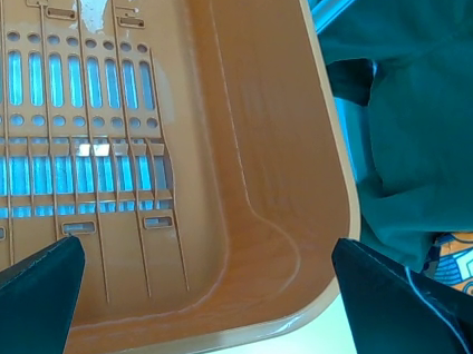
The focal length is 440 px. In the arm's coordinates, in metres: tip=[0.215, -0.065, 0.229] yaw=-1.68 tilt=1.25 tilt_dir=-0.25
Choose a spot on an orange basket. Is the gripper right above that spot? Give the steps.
Orange basket: at (110, 85)
Spot straight below the gripper: (105, 303)
Gap right in the image ≈ -0.015 m
Gap up in the image ≈ 0.189 m
Image right, in the arm's axes = (cos(yaw), sin(yaw)) = (cos(-1.68), sin(-1.68)) = (-0.109, -0.994)
Image up, in the arm's axes = (-sin(yaw), cos(yaw)) = (0.994, -0.109)
Move = gap right * image right + gap up * image up = -0.015 * (-0.109, -0.994) + 0.189 * (0.994, -0.109) = (0.190, -0.006) m
Target = tip + move = (0.215, -0.065) + (0.190, -0.006) = (0.405, -0.071) m
Distance to move = sqrt(0.190^2 + (-0.006)^2) = 0.190 m
Lined up (within 0.02 m)? 0.190 >= 0.02, so no
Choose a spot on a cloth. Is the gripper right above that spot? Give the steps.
Cloth: at (463, 27)
Spot straight below the gripper: (105, 303)
Gap right in the image ≈ 0.230 m
Gap up in the image ≈ 0.210 m
Image right, in the arm's axes = (cos(yaw), sin(yaw)) = (cos(-1.68), sin(-1.68)) = (-0.109, -0.994)
Image up, in the arm's axes = (-sin(yaw), cos(yaw)) = (0.994, -0.109)
Move = gap right * image right + gap up * image up = 0.230 * (-0.109, -0.994) + 0.210 * (0.994, -0.109) = (0.184, -0.252) m
Target = tip + move = (0.215, -0.065) + (0.184, -0.252) = (0.399, -0.317) m
Distance to move = sqrt(0.184^2 + (-0.252)^2) = 0.312 m
Lined up (within 0.02 m)? 0.312 >= 0.02, so no
